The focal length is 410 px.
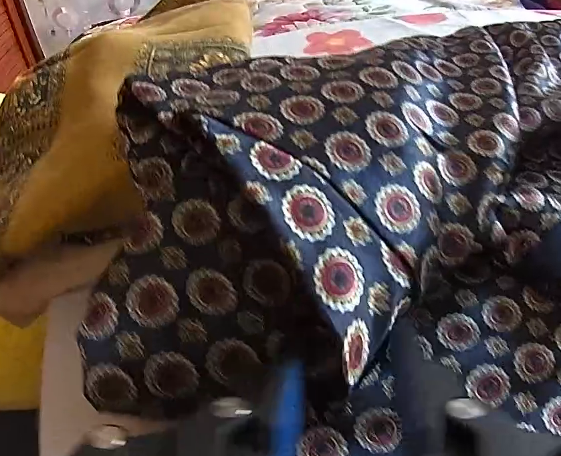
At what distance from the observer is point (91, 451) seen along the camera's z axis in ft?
0.22

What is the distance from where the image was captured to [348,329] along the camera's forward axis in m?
0.10

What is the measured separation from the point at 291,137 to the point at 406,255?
0.166 feet

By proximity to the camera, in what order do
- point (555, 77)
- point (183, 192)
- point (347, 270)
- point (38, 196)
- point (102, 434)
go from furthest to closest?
point (555, 77), point (38, 196), point (183, 192), point (347, 270), point (102, 434)

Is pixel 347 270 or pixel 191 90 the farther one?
pixel 191 90

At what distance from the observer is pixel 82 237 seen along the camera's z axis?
0.16m

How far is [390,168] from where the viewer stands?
0.13 m

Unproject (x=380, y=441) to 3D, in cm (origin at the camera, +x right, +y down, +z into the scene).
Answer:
(2.8, 6.4, 10.9)

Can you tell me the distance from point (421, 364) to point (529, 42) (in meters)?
0.22

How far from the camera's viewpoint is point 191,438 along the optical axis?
2.78 inches

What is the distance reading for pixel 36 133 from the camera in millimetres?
196

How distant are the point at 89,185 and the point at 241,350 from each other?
0.283 feet

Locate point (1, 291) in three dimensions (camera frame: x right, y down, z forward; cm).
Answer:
(-14.8, 3.1, 17.7)

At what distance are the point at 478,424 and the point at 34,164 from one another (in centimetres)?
20.6

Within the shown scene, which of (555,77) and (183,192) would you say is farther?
(555,77)

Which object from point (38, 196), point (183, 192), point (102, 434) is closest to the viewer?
point (102, 434)

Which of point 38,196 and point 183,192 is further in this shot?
point 38,196

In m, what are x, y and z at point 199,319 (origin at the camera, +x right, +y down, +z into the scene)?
(-0.025, 0.027, 0.119)

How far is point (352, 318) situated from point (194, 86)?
0.320ft

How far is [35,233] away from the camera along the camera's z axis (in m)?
0.15

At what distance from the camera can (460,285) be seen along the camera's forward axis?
0.452ft

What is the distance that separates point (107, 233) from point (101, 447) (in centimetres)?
10.3

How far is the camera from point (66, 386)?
0.461ft
